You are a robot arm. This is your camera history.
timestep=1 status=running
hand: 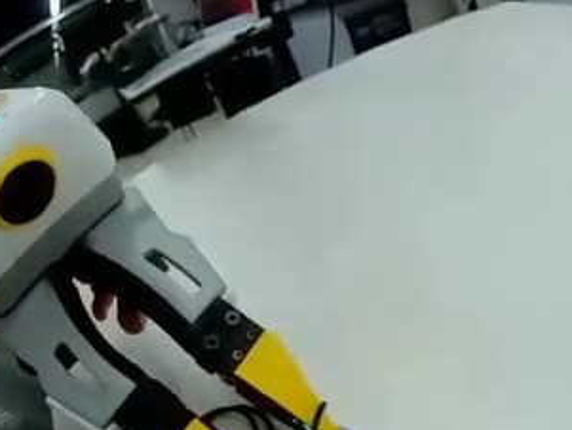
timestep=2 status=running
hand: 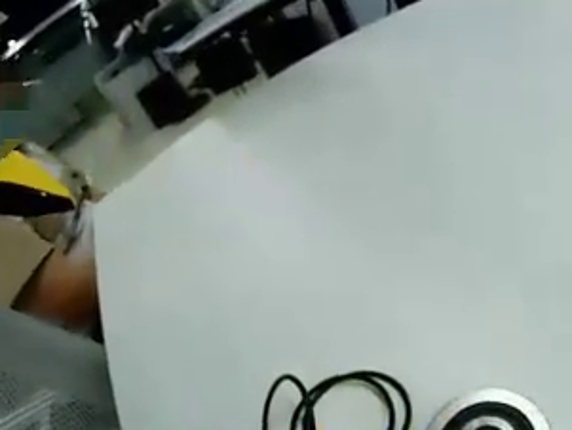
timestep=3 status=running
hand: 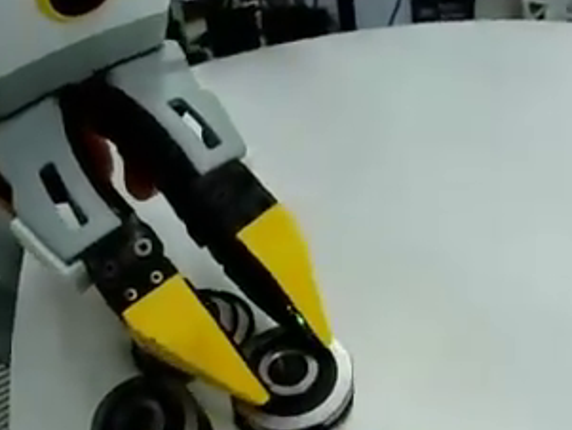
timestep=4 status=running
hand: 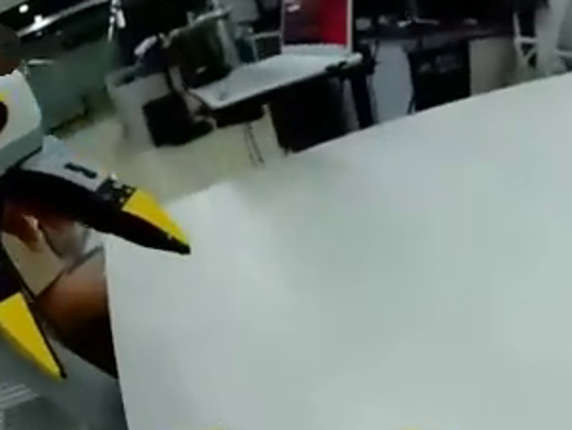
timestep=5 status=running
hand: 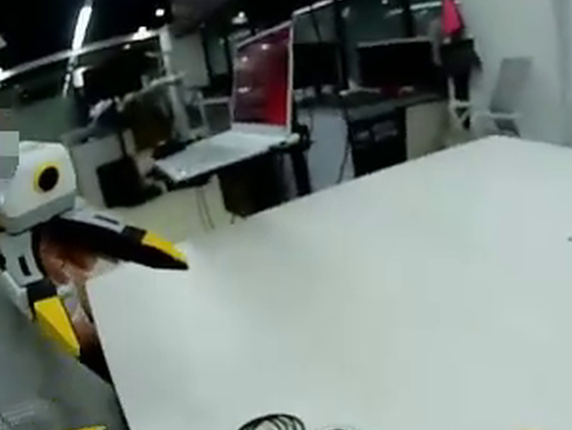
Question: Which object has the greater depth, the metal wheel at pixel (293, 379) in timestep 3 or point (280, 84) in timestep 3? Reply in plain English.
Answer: Of the pair the metal wheel at pixel (293, 379) in timestep 3 and point (280, 84) in timestep 3, the one farther out is point (280, 84) in timestep 3.

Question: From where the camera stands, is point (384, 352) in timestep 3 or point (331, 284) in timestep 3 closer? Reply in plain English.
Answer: Comparing point (384, 352) in timestep 3 with point (331, 284) in timestep 3, the nearer to the camera is point (384, 352) in timestep 3.

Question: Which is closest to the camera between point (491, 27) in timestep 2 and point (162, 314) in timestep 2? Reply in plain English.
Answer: Between point (162, 314) in timestep 2 and point (491, 27) in timestep 2, the nearer to the camera turns out to be point (162, 314) in timestep 2.

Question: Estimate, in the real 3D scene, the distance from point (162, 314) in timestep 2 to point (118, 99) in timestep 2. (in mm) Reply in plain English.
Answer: In the real scene, point (162, 314) in timestep 2 and point (118, 99) in timestep 2 are separated by 3488 millimetres, point to point.

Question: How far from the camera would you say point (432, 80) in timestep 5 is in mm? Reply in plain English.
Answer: Measured from the camera, point (432, 80) in timestep 5 is 2588 millimetres away.

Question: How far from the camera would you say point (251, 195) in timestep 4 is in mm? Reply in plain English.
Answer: Point (251, 195) in timestep 4 lies at roughly 517 millimetres from the camera.

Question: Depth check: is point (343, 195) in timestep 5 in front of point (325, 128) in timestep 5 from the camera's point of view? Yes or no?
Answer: Yes.

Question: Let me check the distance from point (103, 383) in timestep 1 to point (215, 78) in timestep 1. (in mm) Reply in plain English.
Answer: The real-world distance between point (103, 383) in timestep 1 and point (215, 78) in timestep 1 is approximately 3102 millimetres.

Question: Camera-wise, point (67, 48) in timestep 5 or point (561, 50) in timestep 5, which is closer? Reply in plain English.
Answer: Measured from the camera, the closer of point (67, 48) in timestep 5 and point (561, 50) in timestep 5 is point (561, 50) in timestep 5.

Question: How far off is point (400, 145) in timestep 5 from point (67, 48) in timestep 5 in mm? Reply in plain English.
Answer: The estimated distance from point (400, 145) in timestep 5 to point (67, 48) in timestep 5 is 3792 millimetres.

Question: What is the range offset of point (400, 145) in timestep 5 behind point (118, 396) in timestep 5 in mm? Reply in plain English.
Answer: Point (400, 145) in timestep 5 is farther from the camera than point (118, 396) in timestep 5 by 2058 millimetres.

